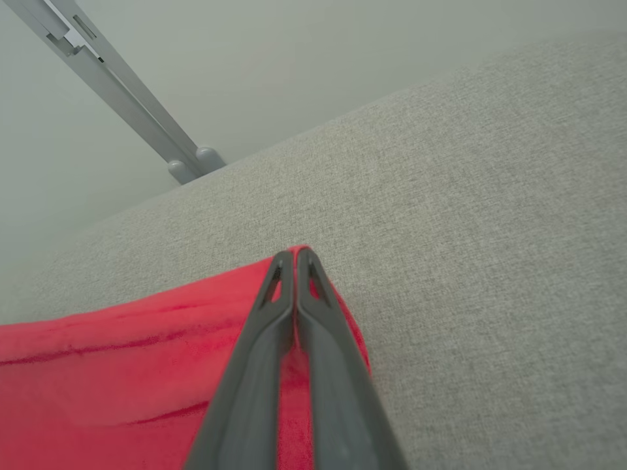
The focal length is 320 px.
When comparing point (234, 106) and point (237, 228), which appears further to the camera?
point (234, 106)

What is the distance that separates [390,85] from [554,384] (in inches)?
20.23

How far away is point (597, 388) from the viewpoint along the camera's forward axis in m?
0.13

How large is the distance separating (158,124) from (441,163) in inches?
20.13

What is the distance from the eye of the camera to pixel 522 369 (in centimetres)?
14.2

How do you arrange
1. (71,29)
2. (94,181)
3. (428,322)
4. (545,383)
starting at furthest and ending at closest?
(94,181), (71,29), (428,322), (545,383)

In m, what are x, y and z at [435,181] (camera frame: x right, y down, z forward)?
(0.077, -0.034, 0.210)

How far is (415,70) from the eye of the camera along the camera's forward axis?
530 millimetres

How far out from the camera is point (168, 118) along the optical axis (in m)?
0.54

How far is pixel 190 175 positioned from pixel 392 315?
0.58m

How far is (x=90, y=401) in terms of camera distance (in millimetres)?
186

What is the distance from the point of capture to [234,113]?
0.55 meters

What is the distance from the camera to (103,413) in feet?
0.59

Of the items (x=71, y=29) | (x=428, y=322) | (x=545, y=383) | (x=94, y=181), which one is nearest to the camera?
(x=545, y=383)

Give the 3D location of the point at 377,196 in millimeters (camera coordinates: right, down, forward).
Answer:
(42, -26, 218)

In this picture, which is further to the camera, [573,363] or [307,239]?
[307,239]

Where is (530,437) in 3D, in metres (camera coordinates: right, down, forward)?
(0.084, 0.078, 0.129)

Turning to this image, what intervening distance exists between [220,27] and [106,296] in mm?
400

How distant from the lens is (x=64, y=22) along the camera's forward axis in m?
0.41

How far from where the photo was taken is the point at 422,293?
0.17 metres

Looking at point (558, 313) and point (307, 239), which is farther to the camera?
point (307, 239)

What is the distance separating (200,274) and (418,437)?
0.17 m

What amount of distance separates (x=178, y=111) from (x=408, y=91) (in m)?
0.42
